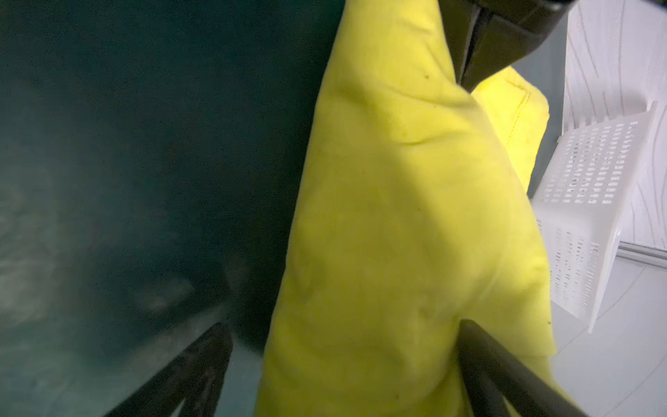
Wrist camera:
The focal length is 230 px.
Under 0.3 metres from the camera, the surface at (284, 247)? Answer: yes
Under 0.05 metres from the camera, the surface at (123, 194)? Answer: no
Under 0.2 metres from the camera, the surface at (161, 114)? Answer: yes
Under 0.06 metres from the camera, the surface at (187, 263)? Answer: no
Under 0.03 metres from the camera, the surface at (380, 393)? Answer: no
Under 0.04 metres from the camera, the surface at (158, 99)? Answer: no
